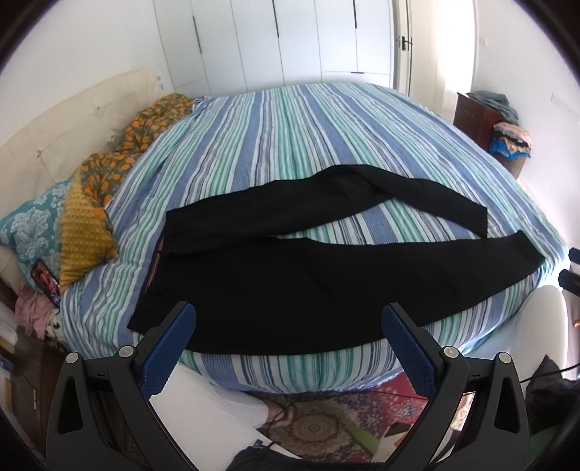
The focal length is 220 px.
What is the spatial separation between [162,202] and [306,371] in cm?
59.0

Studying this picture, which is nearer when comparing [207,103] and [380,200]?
[380,200]

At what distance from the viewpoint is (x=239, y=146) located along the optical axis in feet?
2.49

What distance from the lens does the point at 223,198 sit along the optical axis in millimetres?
555

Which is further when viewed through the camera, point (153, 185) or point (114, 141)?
point (114, 141)

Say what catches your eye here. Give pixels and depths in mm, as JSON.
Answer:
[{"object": "striped bed", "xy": [308, 145], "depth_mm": 703}]

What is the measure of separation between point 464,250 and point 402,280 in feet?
0.60

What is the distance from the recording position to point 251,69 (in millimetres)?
1746

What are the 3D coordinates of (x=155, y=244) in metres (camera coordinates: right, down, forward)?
(-0.325, 0.013, 0.481)

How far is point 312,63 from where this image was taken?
5.682 feet

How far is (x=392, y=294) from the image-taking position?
33.0 centimetres

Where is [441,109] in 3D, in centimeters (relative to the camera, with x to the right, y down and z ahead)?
(231.4, -195.3, 235.5)

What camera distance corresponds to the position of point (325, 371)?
28.8cm

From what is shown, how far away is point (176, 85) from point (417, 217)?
2534 millimetres

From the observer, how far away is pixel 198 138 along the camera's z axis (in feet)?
2.82

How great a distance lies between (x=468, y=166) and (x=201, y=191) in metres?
0.89

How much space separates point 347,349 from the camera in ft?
0.94

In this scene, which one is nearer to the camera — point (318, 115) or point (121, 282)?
point (121, 282)
